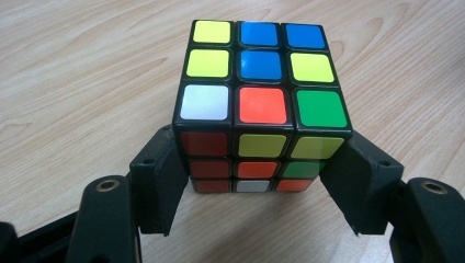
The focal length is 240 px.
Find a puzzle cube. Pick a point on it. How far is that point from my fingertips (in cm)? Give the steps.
Where the fingertips would meet: at (252, 147), depth ~ 11.4 cm
Puzzle cube: at (262, 127), depth ~ 7.0 cm
Ahead = object depth - fingertip depth = 7.0 - 11.4 = -4.4 cm
Right of the fingertips ~ -0.1 cm
Down from the fingertips ~ -0.9 cm
Straight-line distance = sqrt(ahead**2 + right**2 + down**2) = sqrt((-4.4)**2 + (-0.1)**2 + (-0.9)**2) = 4.5 cm
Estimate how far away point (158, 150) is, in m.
0.075
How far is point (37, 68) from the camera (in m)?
0.164
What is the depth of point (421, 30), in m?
0.188
